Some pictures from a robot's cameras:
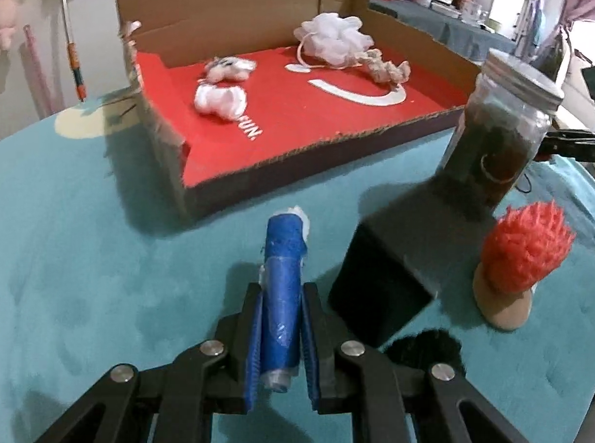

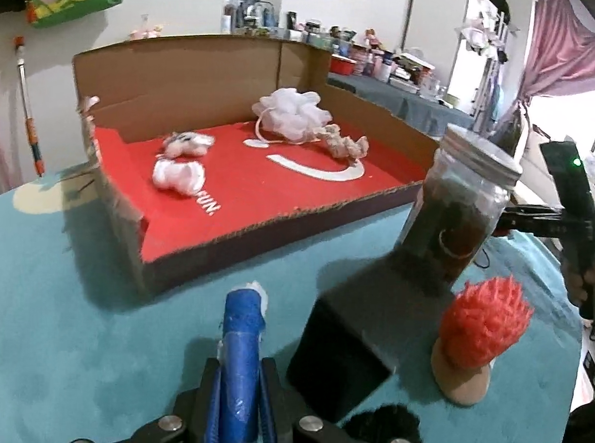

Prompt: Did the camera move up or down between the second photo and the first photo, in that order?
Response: down

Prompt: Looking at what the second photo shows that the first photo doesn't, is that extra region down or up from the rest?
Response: up

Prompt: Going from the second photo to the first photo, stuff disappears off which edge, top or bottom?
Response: top

